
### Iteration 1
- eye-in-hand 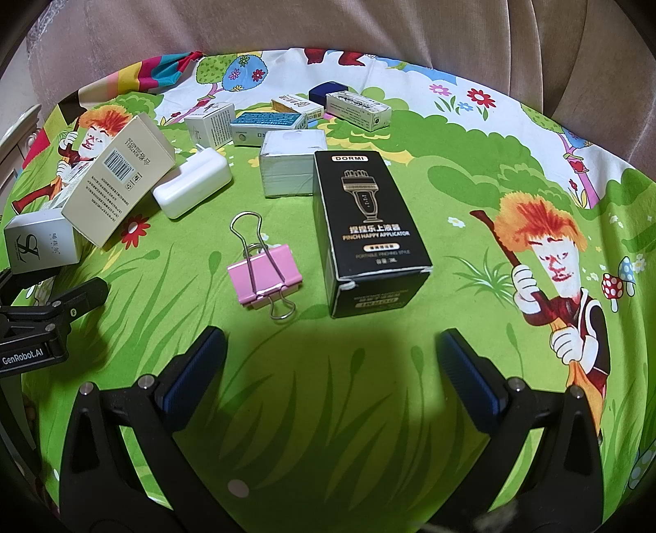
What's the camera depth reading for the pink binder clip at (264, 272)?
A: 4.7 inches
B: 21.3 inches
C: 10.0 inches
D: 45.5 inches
A

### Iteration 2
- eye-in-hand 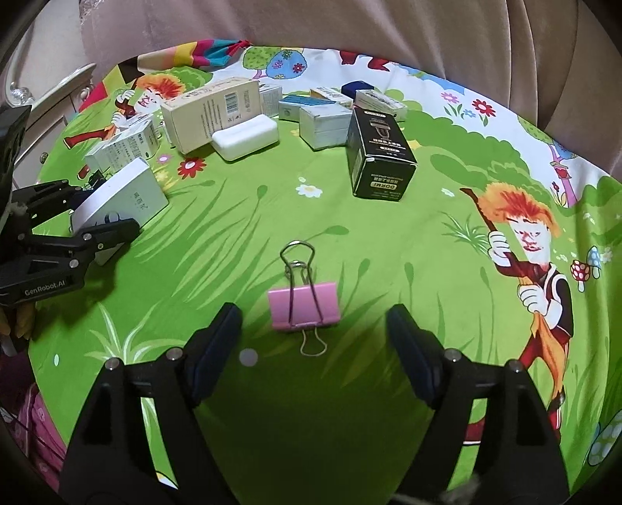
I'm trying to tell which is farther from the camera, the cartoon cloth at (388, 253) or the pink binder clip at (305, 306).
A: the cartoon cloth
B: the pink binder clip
A
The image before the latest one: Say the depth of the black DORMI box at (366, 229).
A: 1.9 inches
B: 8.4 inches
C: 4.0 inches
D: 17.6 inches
C
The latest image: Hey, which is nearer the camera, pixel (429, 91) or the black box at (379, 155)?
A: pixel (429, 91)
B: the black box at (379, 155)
B
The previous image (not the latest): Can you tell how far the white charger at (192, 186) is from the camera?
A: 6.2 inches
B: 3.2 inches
A
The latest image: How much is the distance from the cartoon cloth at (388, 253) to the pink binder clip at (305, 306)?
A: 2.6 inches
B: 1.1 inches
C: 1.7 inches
A
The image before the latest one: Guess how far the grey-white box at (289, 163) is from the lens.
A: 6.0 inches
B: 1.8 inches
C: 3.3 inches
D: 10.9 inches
A
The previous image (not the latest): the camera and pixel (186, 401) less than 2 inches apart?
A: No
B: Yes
A
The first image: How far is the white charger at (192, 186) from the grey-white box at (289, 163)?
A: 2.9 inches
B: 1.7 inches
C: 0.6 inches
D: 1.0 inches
A
